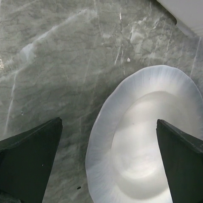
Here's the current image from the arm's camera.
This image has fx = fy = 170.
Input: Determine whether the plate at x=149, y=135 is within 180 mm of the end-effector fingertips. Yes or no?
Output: yes
